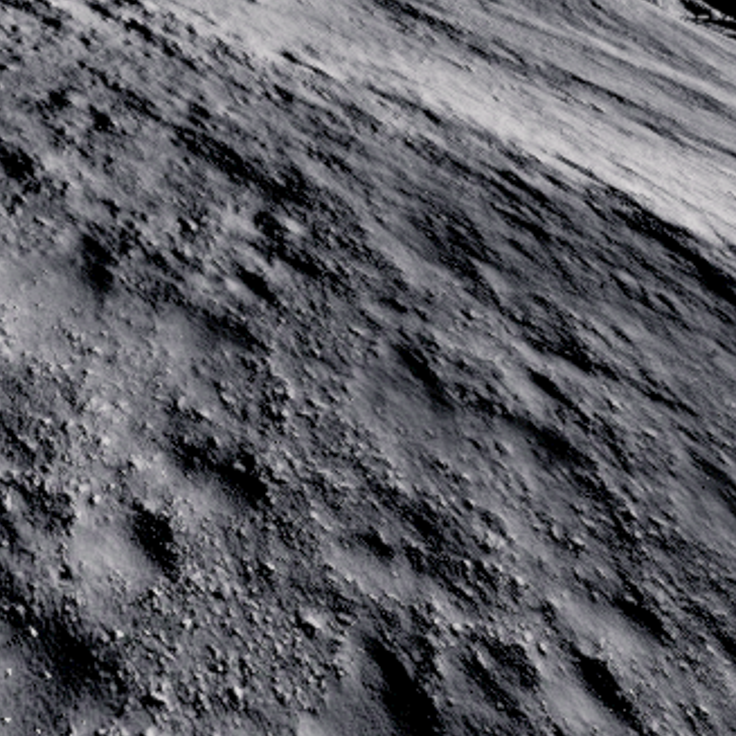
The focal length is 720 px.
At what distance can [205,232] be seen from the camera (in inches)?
384

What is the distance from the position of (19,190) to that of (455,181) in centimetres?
880

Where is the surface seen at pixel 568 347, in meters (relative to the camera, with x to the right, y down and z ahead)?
(2.93, -0.34, 10.91)

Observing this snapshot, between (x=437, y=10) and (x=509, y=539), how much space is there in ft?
119

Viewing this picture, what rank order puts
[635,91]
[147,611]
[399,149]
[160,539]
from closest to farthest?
[147,611], [160,539], [399,149], [635,91]

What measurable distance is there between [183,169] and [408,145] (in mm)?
6410

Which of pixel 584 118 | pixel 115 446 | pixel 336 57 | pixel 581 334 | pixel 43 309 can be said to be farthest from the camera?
pixel 584 118

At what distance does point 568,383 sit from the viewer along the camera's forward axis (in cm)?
1009

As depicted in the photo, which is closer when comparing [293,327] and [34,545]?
[34,545]

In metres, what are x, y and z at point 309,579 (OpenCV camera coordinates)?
(-0.52, 1.79, 6.23)

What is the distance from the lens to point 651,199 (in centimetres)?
1884

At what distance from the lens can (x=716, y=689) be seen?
7.08 meters

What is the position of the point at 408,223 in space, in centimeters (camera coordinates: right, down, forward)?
(66, -251, 1235)

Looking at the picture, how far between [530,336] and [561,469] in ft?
8.89

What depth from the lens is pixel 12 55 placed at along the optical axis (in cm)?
1236

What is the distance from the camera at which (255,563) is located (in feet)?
20.2

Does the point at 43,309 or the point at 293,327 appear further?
the point at 293,327

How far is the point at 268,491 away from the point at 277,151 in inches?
315

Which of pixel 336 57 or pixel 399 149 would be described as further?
pixel 336 57

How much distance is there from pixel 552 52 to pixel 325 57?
22023 millimetres

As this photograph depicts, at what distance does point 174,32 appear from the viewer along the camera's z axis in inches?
685

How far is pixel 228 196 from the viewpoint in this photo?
10851 mm

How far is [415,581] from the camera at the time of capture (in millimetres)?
6648
